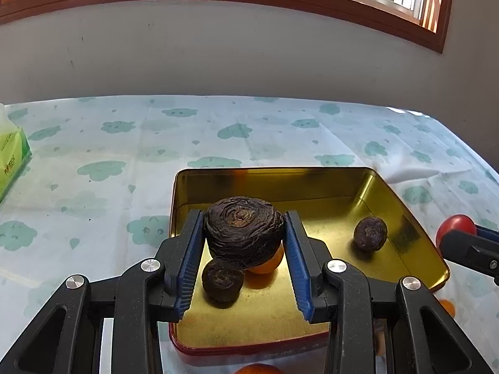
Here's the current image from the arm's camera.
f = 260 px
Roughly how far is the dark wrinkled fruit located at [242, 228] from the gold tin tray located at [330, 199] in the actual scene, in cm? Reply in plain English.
The dark wrinkled fruit located at [242, 228] and the gold tin tray located at [330, 199] are 23.1 centimetres apart.

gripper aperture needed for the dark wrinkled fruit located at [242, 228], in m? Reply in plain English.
A grasp on the dark wrinkled fruit located at [242, 228] requires a jaw opening of about 0.035 metres.

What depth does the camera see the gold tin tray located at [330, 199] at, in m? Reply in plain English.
The distance between the lens and the gold tin tray located at [330, 199] is 0.309 metres.

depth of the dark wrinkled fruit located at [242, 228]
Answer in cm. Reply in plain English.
Along the camera's viewing axis, the dark wrinkled fruit located at [242, 228] is 10.9 centimetres out.

